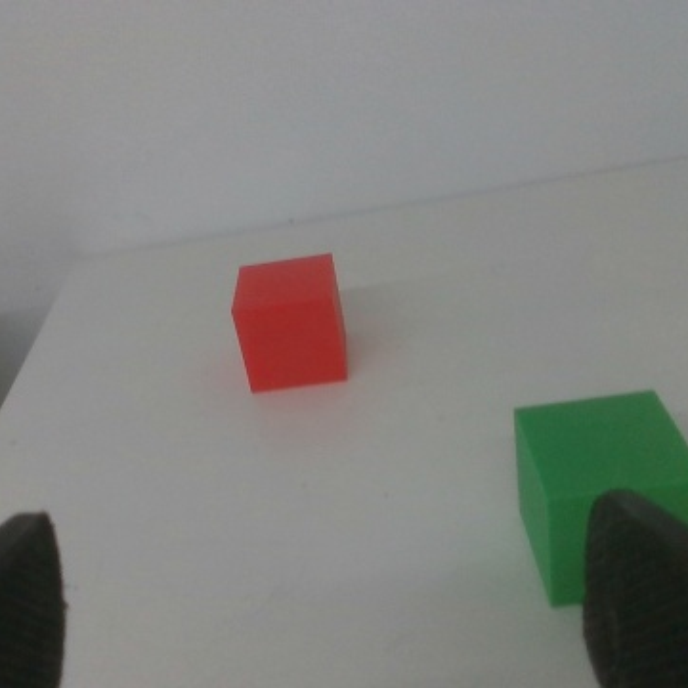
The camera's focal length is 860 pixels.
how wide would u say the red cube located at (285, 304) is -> 5.0 centimetres
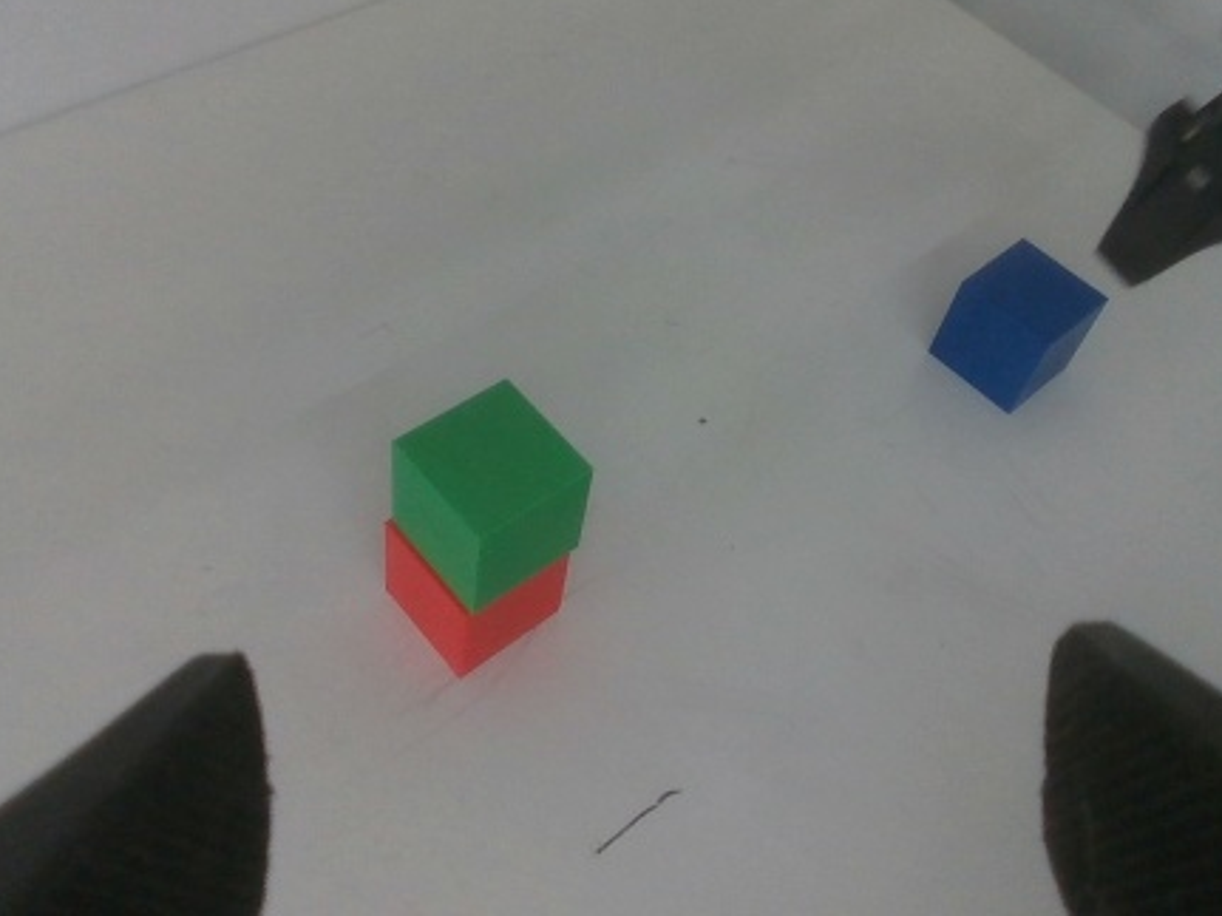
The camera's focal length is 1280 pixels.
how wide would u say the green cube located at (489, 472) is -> 6.7 centimetres
